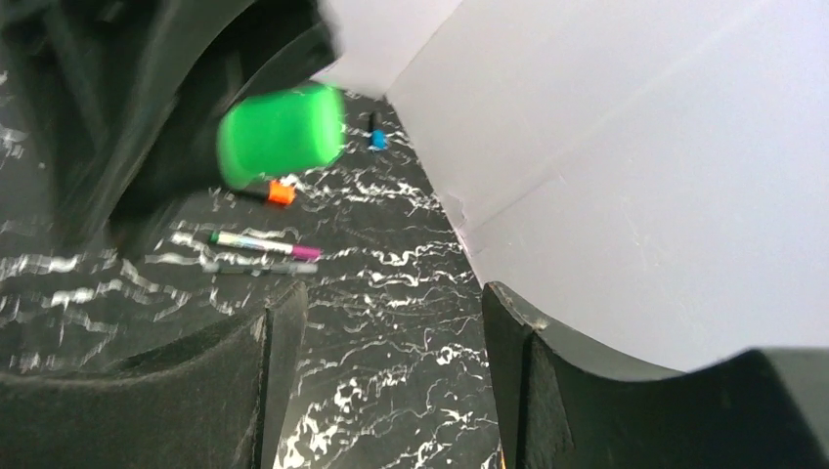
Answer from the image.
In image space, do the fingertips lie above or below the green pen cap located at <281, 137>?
Below

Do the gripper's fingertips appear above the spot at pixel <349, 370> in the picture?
Yes

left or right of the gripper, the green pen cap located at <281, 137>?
Left

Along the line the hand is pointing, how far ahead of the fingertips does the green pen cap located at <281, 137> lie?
1.9 centimeters

